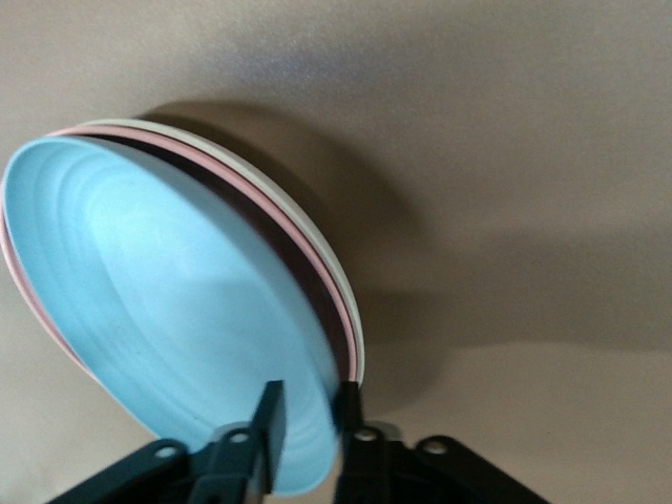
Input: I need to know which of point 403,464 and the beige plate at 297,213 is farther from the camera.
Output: the beige plate at 297,213
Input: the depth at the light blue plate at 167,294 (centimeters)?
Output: 20 centimeters
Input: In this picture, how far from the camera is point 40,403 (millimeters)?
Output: 352 millimeters
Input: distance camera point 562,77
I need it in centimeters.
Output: 12 centimeters
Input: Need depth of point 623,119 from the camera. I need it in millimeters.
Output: 120 millimeters
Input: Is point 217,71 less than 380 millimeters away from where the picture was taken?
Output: yep
